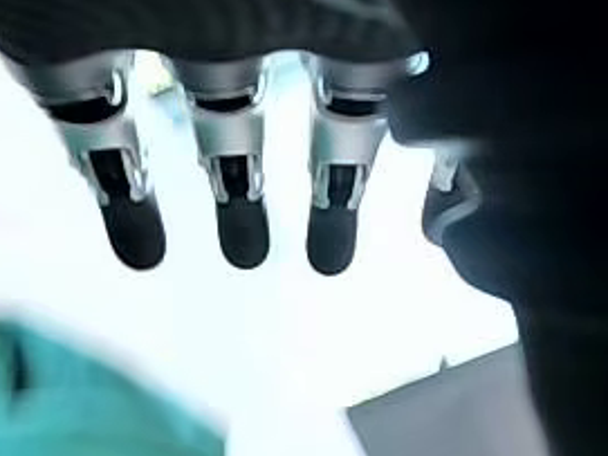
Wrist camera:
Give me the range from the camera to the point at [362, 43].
It's roughly 0.088 m from the lens.
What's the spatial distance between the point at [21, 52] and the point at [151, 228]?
Straight line: 0.068 m.
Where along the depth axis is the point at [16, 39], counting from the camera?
Roughly 0.085 m.
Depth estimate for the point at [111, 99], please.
Close to 0.119 m.
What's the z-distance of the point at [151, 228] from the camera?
I'd estimate 0.152 m.
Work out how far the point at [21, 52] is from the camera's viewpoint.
Close to 0.087 m.
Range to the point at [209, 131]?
Maybe 0.141 m.
